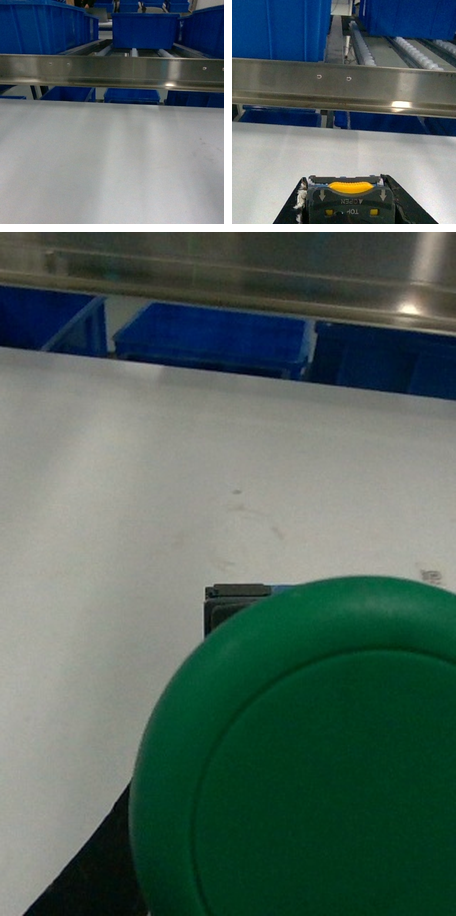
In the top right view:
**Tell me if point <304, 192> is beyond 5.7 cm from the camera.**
yep

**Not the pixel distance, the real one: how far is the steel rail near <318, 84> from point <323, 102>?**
4.4 cm

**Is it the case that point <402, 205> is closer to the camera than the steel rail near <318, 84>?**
yep

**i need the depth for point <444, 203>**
45.8 cm

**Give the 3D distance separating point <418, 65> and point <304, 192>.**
66.5 cm

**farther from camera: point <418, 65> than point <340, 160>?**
yep

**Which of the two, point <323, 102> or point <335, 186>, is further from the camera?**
point <323, 102>

